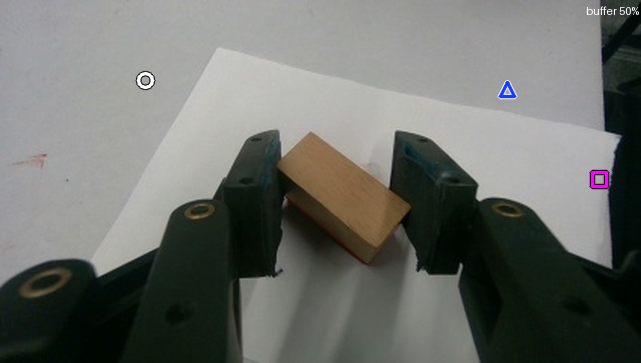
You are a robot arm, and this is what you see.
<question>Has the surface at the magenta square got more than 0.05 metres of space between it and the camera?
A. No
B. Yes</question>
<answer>B.</answer>
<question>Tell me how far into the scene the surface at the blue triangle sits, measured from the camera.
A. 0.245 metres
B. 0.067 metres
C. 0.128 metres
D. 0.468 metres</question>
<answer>C.</answer>
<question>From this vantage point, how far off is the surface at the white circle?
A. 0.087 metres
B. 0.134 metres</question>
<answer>B.</answer>
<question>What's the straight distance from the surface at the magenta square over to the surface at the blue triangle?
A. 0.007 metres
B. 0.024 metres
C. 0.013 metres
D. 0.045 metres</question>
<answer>D.</answer>
